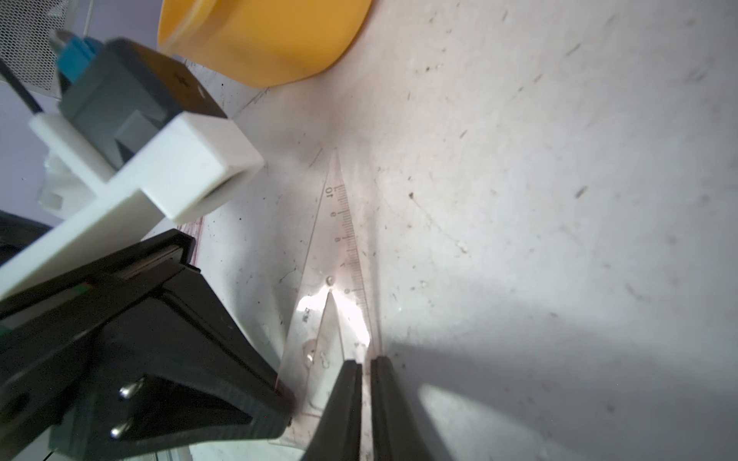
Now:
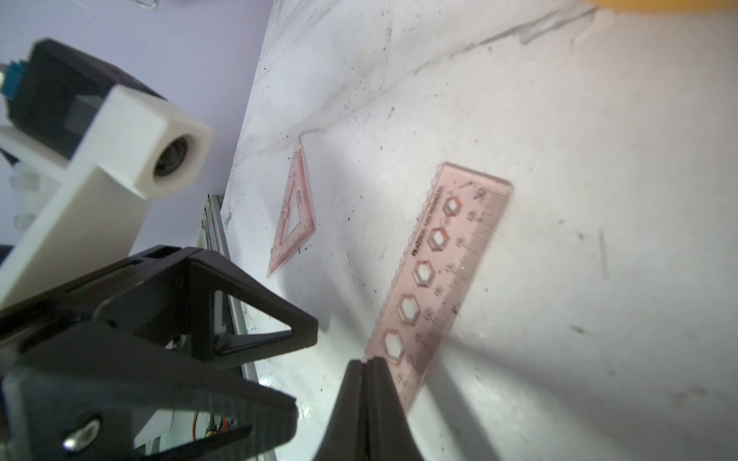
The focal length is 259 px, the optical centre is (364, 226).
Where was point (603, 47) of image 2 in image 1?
[267, 100]
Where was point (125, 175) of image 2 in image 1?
moved
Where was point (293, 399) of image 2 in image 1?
moved
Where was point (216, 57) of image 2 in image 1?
hidden
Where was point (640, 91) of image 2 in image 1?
[272, 113]
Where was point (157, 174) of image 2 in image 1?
moved
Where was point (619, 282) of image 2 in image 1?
[269, 175]
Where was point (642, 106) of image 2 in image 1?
[272, 117]
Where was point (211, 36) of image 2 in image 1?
hidden
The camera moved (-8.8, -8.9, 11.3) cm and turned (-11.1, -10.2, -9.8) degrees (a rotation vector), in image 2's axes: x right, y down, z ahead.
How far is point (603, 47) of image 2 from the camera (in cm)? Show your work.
In image 1: (267, 100)
Lens distortion: small, but non-square pixels can throw off triangulation
Estimated depth ≈ 7.3 cm
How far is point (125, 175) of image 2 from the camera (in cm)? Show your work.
In image 1: it moved, so can't triangulate
Estimated depth ≈ 9.4 cm
